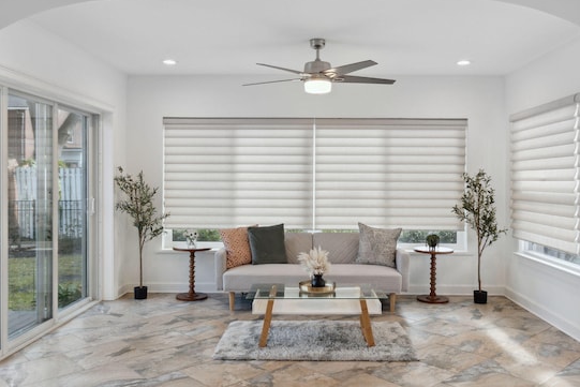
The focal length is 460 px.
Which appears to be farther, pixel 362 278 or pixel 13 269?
pixel 362 278

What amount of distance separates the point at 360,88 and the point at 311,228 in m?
1.86

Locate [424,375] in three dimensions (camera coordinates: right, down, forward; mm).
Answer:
(962, 1307, 3313)

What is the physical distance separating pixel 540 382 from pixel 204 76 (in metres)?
4.68

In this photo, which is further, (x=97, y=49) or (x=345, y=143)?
(x=345, y=143)

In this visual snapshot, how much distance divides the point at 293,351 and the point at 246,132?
2.96 metres

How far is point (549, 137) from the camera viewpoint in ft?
15.1

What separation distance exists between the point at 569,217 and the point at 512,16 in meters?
1.92

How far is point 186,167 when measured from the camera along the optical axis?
5.80 metres

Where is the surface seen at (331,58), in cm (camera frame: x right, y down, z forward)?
(45, -144, 487)

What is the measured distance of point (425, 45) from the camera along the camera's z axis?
4.43 meters

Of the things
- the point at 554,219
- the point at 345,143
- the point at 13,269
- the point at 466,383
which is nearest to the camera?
the point at 466,383

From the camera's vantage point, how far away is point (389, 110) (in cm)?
571

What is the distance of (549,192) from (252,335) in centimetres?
324

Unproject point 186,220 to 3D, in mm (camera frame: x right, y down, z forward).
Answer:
(-1315, 338, 5816)

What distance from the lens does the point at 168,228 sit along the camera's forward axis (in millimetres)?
5872

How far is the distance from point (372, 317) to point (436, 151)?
2.29 meters

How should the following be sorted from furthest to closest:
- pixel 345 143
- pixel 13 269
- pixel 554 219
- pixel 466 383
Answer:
pixel 345 143 → pixel 554 219 → pixel 13 269 → pixel 466 383

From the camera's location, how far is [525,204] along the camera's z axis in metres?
5.09

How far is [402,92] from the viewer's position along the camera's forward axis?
224 inches

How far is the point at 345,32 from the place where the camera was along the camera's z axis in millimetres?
4062

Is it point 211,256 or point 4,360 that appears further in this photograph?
point 211,256

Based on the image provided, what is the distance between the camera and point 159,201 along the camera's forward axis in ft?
18.9
